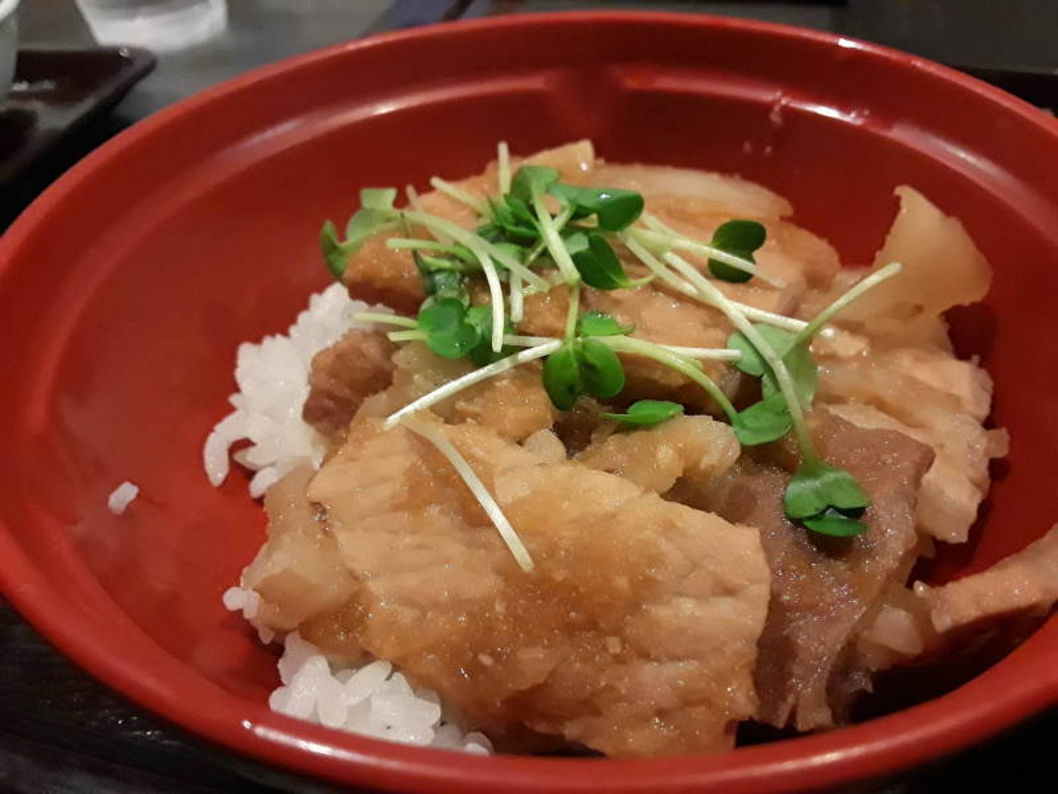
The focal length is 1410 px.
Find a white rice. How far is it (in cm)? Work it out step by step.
Location: (270, 459)
Edges: (262, 340), (369, 733)
Size in pixels = √((369 − 262)² + (733 − 340)²) = 407 px
Physical size ≈ 5.7 cm
Depth = focal length × physical size / size in pixels = 1410 × 5.7 / 407 = 19.7 cm
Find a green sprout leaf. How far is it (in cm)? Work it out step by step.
Location: (601, 204)
Edges: (548, 191), (640, 213)
Size in pixels = √((640 − 548)² + (213 − 191)²) = 95 px
Physical size ≈ 1.3 cm
Depth = focal length × physical size / size in pixels = 1410 × 1.3 / 95 = 19.3 cm
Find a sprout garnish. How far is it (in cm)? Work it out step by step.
Location: (598, 334)
Edges: (328, 222), (868, 500)
Size in pixels = √((868 − 328)² + (500 − 222)²) = 607 px
Physical size ≈ 7.8 cm
Depth = focal length × physical size / size in pixels = 1410 × 7.8 / 607 = 18.1 cm
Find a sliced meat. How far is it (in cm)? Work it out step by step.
Location: (556, 623)
Edges: (310, 496), (750, 675)
Size in pixels = √((750 − 310)² + (675 − 496)²) = 475 px
Physical size ≈ 5.1 cm
Depth = focal length × physical size / size in pixels = 1410 × 5.1 / 475 = 15.1 cm
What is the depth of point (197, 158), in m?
0.205
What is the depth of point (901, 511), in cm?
16.0
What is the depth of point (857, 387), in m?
0.181
